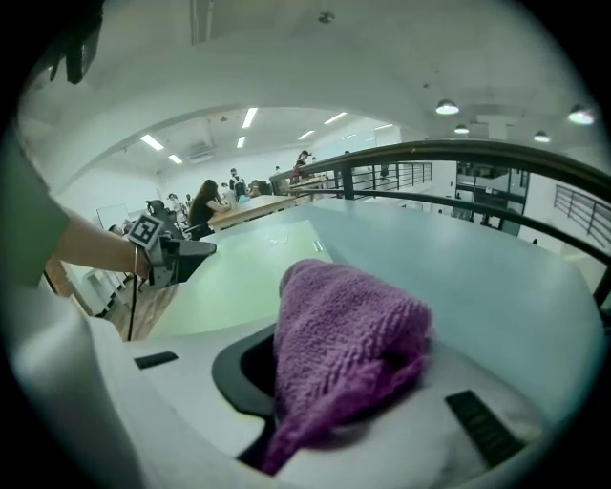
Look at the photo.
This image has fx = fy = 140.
the sheet at <239, 271> or the spot at <346, 219> nearer to camera Answer: the sheet at <239, 271>
What's the camera depth reading for the spot at <239, 207> in inches? Answer: Maybe 58.8 inches.
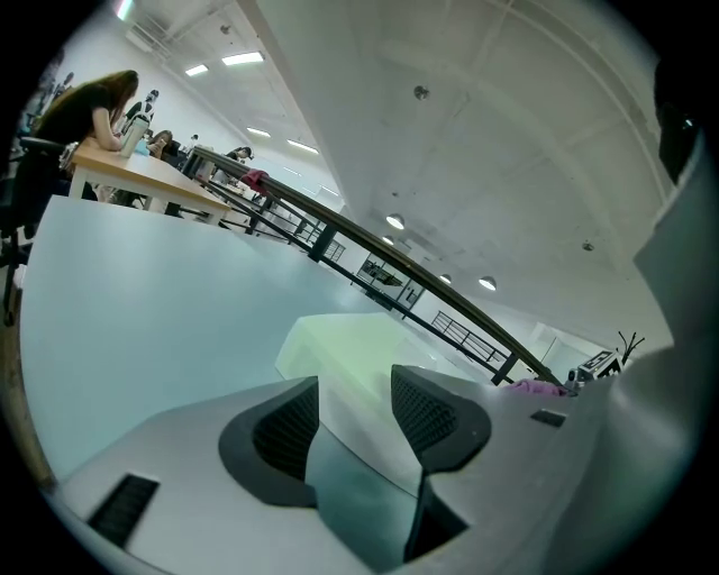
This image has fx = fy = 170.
the spot at <364, 136> or the spot at <452, 246> nearer to camera Answer: the spot at <364, 136>
What's the camera depth reading for the spot at <264, 191> in inches? Answer: Maybe 34.8 inches.
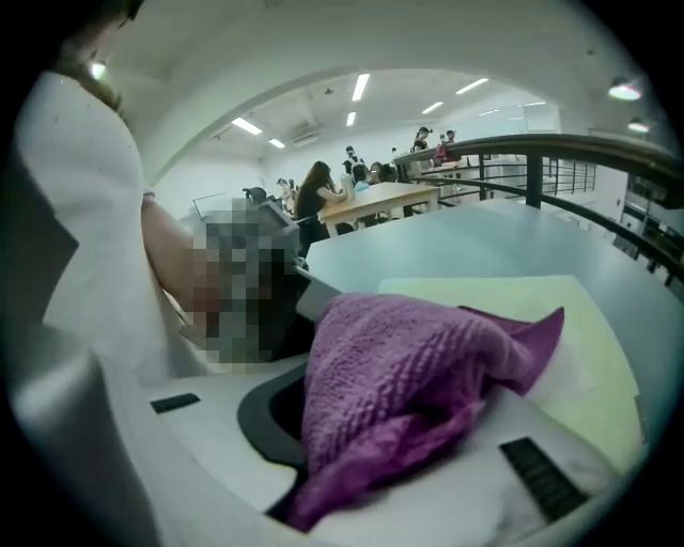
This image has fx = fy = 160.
the spot at <211, 153> or the spot at <347, 279> nearer to camera Answer: the spot at <347, 279>
What's the camera depth reading for the spot at <332, 140> in inches? Answer: Maybe 196.1 inches.
